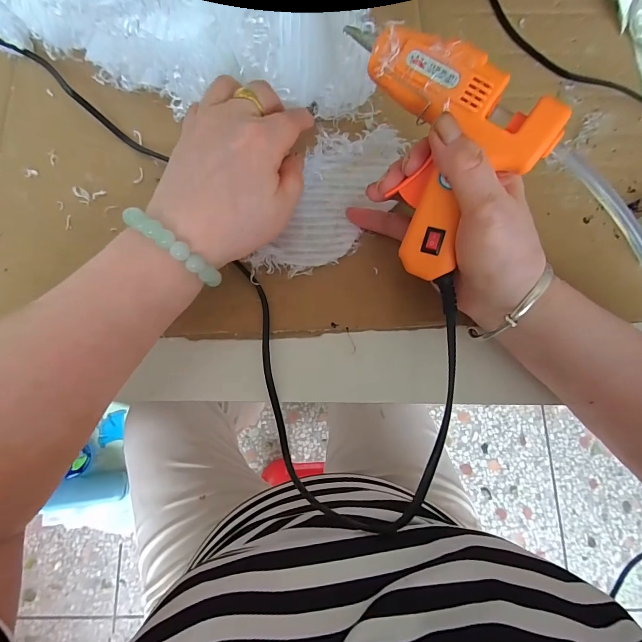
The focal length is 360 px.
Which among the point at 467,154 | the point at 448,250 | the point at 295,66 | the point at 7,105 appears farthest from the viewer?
the point at 7,105

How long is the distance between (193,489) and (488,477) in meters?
0.848

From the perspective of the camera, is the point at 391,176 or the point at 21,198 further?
the point at 21,198

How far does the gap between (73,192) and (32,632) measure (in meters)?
1.199

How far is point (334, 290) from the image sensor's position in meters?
0.265

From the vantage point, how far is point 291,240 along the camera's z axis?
26.5cm

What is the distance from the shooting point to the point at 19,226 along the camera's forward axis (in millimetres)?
269

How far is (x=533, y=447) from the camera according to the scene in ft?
3.288

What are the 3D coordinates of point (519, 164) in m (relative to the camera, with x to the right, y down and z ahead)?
(0.107, -0.085, 0.194)

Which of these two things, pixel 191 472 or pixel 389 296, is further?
pixel 191 472

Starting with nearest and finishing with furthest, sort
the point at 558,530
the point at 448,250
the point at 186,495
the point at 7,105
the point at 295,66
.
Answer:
the point at 448,250 → the point at 295,66 → the point at 7,105 → the point at 186,495 → the point at 558,530

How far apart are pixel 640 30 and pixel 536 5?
0.092 meters

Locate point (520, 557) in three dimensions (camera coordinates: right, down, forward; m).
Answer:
(0.108, 0.128, 0.193)

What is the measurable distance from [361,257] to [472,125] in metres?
0.108

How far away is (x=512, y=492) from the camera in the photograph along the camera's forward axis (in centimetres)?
97.3

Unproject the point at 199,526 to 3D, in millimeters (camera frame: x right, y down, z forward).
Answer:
(-144, 243, 424)

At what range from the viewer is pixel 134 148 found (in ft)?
0.932

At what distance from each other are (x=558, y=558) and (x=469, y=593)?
1063 mm

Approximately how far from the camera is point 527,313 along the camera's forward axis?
209 millimetres

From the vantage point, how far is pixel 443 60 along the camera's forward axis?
0.191 meters

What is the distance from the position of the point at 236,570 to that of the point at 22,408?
13.5 centimetres

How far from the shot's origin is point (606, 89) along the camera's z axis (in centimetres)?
31.6

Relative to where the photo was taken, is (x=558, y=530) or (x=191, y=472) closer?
(x=191, y=472)
